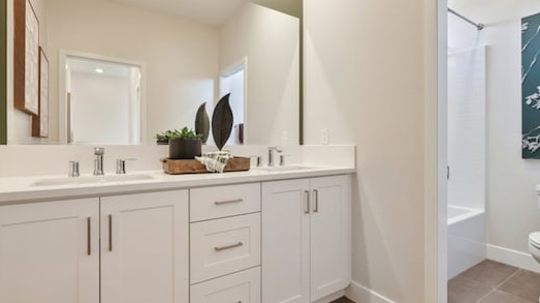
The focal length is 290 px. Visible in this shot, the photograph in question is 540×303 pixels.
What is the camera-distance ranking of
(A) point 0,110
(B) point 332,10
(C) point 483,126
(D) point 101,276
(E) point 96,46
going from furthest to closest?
1. (C) point 483,126
2. (B) point 332,10
3. (E) point 96,46
4. (A) point 0,110
5. (D) point 101,276

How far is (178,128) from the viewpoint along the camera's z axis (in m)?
1.84

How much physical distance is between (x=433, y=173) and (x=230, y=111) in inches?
48.8

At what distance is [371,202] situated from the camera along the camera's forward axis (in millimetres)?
1764

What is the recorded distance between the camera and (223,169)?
1.64 m

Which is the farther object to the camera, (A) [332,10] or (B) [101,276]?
(A) [332,10]

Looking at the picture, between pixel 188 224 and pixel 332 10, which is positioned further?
pixel 332 10

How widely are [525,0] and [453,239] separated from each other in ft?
6.71

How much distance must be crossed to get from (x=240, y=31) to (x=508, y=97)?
2.31 metres

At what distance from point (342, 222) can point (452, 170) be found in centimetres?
159

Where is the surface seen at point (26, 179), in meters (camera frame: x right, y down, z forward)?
(-1.08, 0.12, 1.33)

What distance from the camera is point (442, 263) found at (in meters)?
1.43

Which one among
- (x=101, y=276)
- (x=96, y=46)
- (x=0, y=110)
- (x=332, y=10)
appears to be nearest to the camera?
(x=101, y=276)

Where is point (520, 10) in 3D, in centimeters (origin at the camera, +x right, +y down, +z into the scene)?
(210, -117, 228)

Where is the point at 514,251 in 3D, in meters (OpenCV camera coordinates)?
(2.07, 0.84, 2.33)

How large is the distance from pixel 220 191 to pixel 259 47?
1.28 metres

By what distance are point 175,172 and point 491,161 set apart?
265 centimetres

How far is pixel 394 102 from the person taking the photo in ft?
5.31

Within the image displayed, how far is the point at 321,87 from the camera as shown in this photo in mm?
2117

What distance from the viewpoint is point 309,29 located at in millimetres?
2227

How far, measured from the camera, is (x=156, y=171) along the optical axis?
1711mm

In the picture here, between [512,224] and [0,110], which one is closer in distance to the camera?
[0,110]

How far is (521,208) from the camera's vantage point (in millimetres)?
2300
